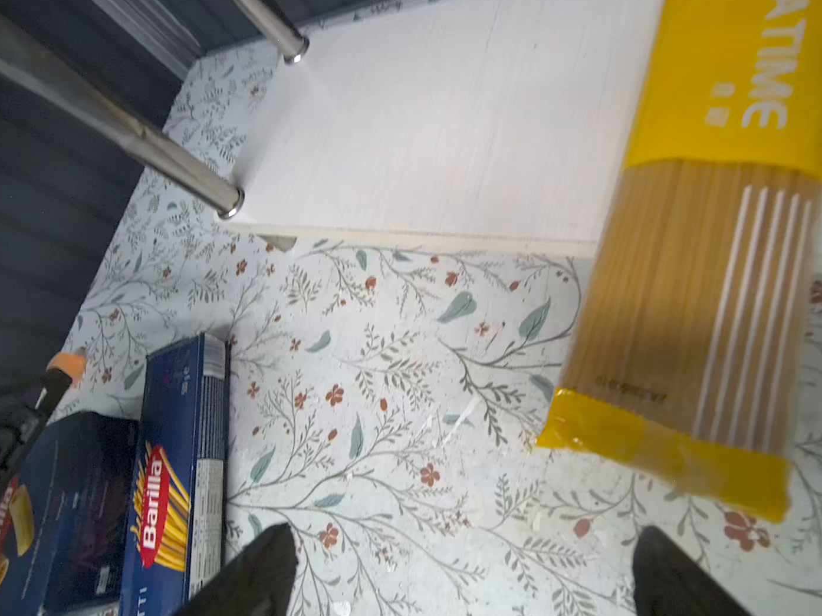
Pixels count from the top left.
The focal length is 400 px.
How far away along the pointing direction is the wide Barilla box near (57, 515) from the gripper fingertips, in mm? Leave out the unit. 147
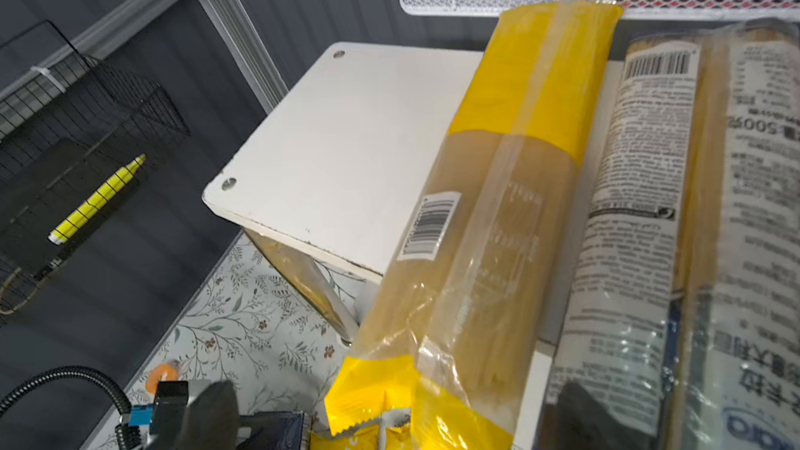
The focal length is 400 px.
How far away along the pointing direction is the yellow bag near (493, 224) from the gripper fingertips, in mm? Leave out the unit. 98
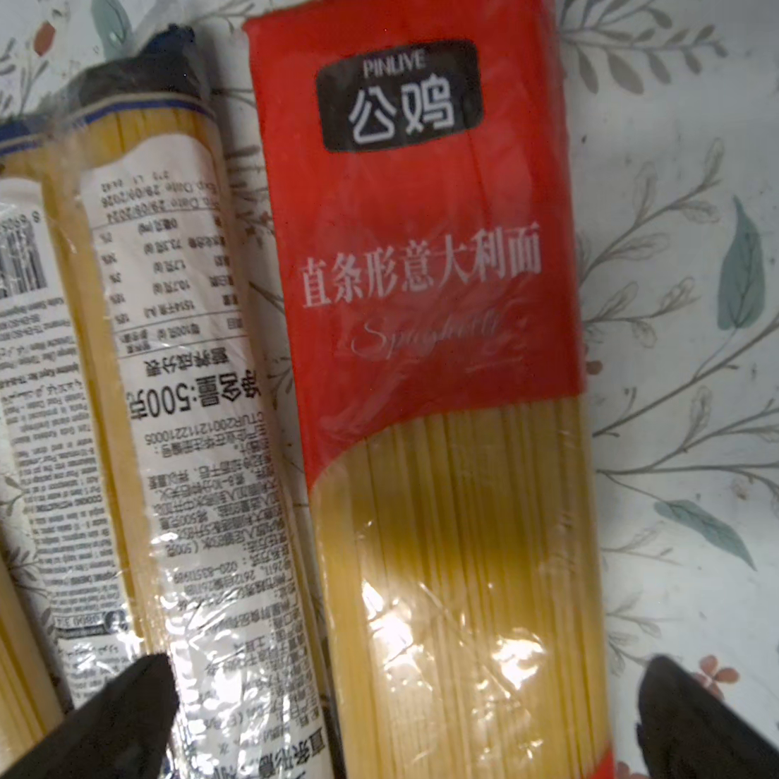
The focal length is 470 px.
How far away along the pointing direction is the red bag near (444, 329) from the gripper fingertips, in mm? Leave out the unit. 62
